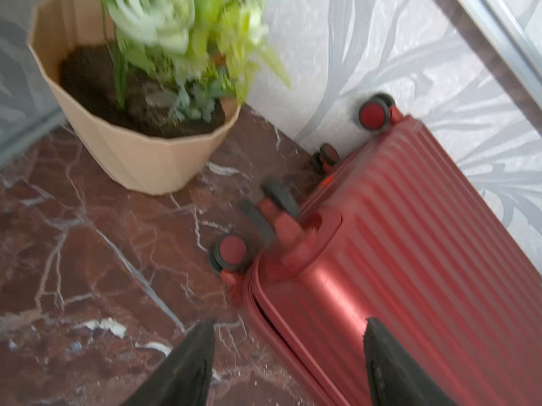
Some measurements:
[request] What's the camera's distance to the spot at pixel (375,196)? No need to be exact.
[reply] Depth: 0.26 m.
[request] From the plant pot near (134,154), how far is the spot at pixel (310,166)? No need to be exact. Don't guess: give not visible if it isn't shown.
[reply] Looks like 0.41 m.
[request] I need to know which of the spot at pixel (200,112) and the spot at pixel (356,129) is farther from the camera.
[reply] The spot at pixel (356,129) is more distant.
